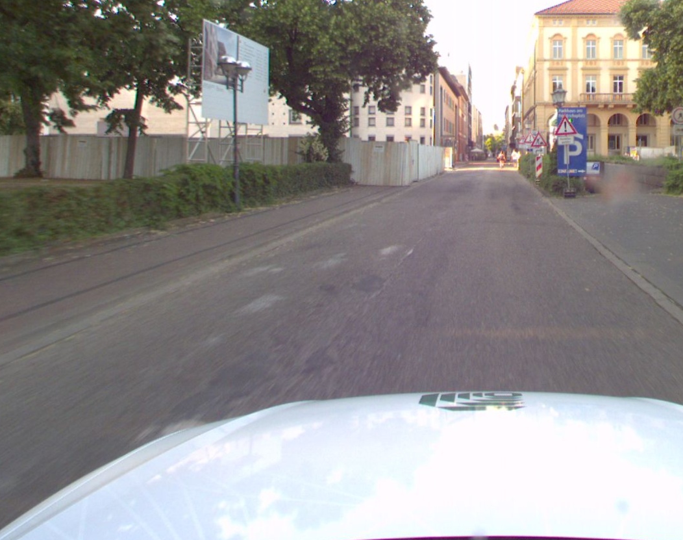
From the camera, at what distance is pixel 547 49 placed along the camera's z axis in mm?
66766

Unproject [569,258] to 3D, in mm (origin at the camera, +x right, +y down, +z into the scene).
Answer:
(3447, -124, 9190)

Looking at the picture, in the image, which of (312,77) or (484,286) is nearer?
(484,286)

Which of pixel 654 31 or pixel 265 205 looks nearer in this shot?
pixel 265 205

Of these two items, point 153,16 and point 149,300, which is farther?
point 153,16

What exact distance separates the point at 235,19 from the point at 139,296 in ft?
61.6

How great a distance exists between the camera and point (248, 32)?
2312cm

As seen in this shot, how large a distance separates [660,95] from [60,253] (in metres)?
31.6

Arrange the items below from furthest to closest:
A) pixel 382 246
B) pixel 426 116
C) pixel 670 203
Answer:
pixel 426 116 > pixel 670 203 > pixel 382 246

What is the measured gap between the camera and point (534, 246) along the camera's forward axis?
10470 millimetres

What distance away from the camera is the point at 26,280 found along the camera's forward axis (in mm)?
8331

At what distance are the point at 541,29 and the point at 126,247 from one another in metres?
67.0

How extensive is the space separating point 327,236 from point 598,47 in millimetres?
64967

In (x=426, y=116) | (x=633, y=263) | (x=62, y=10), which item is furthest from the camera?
(x=426, y=116)

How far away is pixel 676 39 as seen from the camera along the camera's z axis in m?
30.0

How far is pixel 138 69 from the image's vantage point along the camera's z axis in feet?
104

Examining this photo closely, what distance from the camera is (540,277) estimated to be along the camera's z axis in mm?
7789

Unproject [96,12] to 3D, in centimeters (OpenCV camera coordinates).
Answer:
(-480, -511, 1301)

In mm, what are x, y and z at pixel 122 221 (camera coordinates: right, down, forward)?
(-3709, -913, 12013)

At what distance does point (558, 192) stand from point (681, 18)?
16.2 m

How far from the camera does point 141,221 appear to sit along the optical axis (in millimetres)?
12646

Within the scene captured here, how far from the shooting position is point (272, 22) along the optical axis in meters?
23.4

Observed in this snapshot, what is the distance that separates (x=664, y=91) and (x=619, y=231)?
24.6 m
